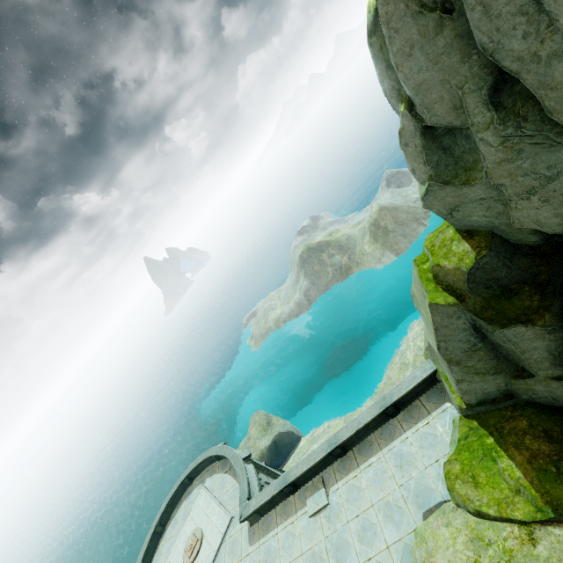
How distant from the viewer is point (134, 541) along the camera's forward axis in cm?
6219

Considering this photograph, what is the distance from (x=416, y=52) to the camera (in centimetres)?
521

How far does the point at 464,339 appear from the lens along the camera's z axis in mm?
9945

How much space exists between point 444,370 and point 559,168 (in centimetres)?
974

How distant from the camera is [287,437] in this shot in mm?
31328

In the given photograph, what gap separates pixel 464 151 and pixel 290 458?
105 ft

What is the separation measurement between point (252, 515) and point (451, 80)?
2110cm

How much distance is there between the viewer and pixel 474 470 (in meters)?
10.1

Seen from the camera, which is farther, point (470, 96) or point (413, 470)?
point (413, 470)

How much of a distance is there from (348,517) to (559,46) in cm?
1678

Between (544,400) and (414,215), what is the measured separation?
36.0m

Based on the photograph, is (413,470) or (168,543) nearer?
(413,470)

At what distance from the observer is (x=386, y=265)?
4141cm

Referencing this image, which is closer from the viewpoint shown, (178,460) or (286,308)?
(286,308)

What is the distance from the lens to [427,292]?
9898 mm

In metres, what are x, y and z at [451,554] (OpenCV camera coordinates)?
(5.61, 9.01, 9.28)

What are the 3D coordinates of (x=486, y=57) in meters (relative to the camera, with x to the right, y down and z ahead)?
(3.49, -3.81, 4.79)

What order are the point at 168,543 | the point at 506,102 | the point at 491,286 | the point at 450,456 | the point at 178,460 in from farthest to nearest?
the point at 178,460 > the point at 168,543 > the point at 450,456 > the point at 491,286 > the point at 506,102

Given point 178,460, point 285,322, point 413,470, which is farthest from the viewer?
point 178,460

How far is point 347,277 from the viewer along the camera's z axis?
47.3m

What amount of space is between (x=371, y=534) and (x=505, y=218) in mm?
13274

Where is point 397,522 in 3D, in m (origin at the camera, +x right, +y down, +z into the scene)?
(4.72, 9.81, 11.48)

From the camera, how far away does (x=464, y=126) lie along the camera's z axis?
5.91 meters
